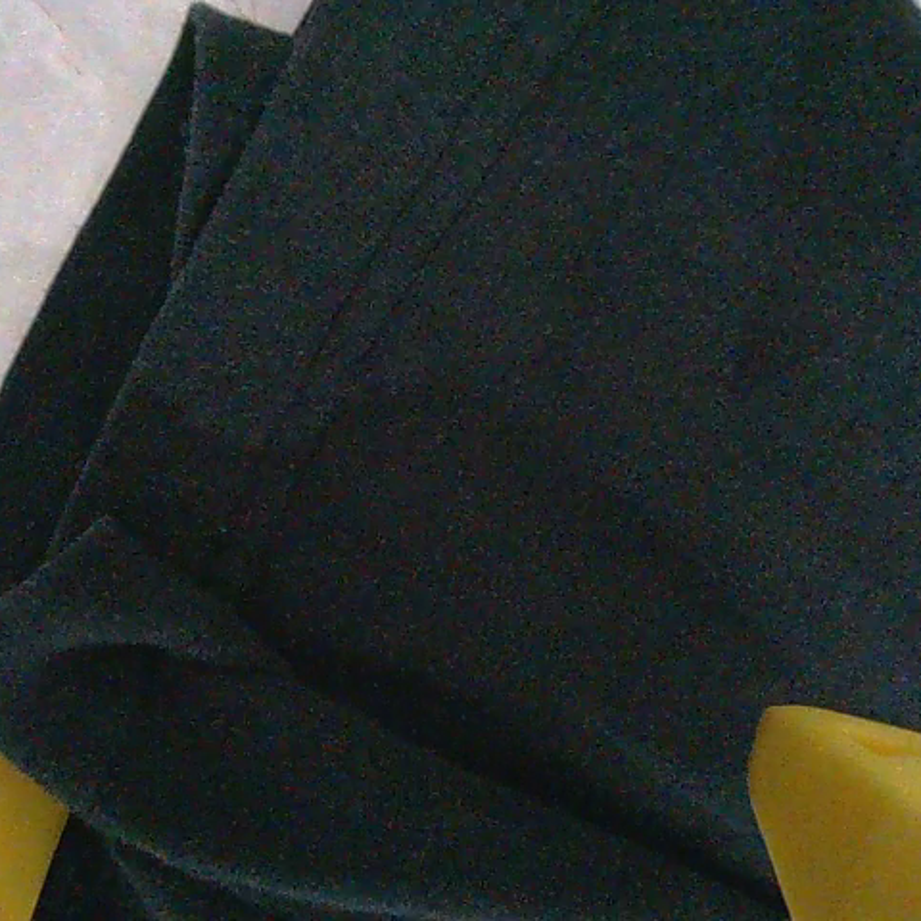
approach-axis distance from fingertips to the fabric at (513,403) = 2.7 centimeters.
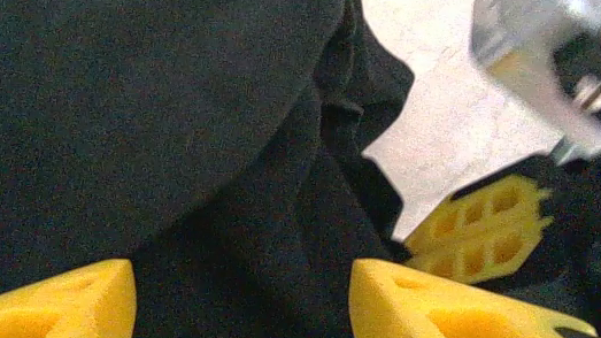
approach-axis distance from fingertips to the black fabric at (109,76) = 4.9 centimeters.
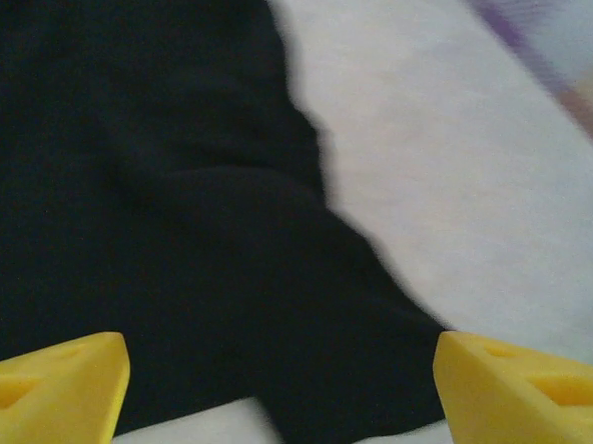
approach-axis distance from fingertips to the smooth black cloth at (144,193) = 21.1 centimeters.
